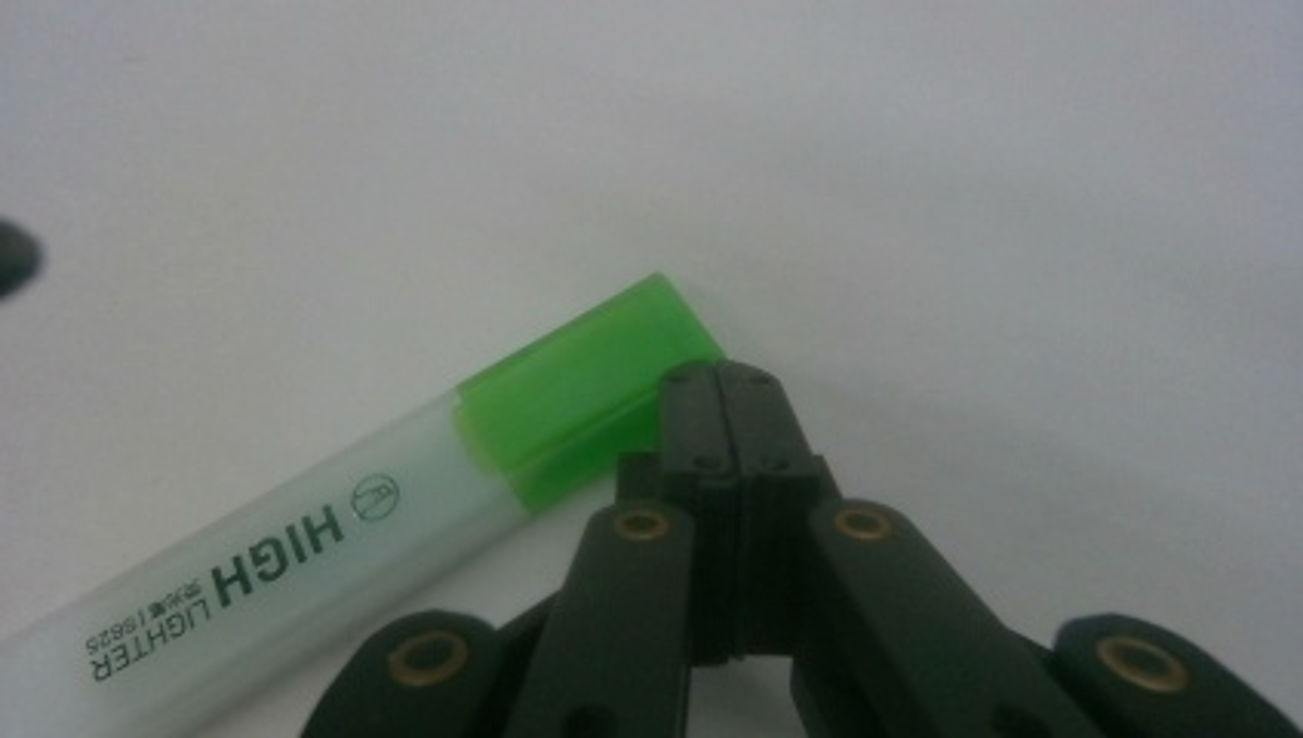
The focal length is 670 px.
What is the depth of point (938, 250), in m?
0.129
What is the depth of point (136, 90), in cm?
15.5
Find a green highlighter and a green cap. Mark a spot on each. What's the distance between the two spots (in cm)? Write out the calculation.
Green highlighter: pixel (173, 638), depth ≈ 10.2 cm
Green cap: pixel (557, 407), depth ≈ 11.1 cm
Gap across the image ≈ 6.7 cm
Depth gap = 11.1 − 10.2 = 0.9 cm
Total distance = √(gap across the image² + depth gap²) = √(6.7² + 0.9²) = 6.8 cm
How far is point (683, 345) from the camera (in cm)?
10.0
